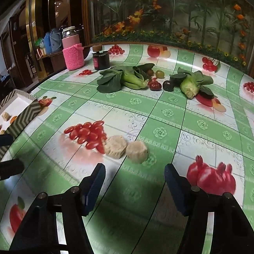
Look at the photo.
### Looking at this photo, is the spot at pixel (136, 156) or the spot at pixel (92, 114) farther from where the picture was taken?
The spot at pixel (92, 114)

### What's farther from the viewpoint: the spot at pixel (208, 75) or the spot at pixel (193, 116)?
The spot at pixel (208, 75)

### Could you estimate how far the spot at pixel (119, 53) is from the camera? Round it.
Roughly 0.45 m

### which is nearer, the spot at pixel (80, 154) or the spot at pixel (78, 99)
The spot at pixel (80, 154)

